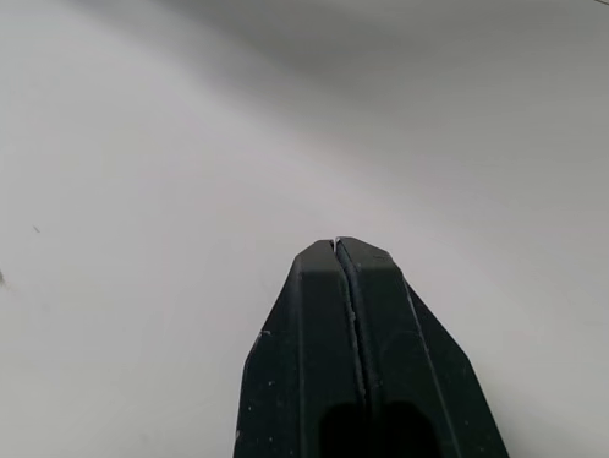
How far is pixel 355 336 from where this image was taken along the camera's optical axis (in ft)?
0.22

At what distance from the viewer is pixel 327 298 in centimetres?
7.1

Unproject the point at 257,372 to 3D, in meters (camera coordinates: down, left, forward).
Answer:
(0.019, 0.006, 0.064)

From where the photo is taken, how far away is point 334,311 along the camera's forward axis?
6.9 centimetres

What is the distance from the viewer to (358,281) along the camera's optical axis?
73 mm

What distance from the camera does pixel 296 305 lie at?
7.1 cm

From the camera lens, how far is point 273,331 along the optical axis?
7.0cm

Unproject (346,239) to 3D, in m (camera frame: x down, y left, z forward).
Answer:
(0.002, -0.008, 0.088)

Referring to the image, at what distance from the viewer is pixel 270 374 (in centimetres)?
6.4

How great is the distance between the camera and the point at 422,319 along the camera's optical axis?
2.80 inches

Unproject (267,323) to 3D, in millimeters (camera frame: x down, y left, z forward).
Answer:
(14, 6, 72)

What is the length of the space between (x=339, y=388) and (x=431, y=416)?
0.01m

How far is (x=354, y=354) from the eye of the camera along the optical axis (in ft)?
0.21
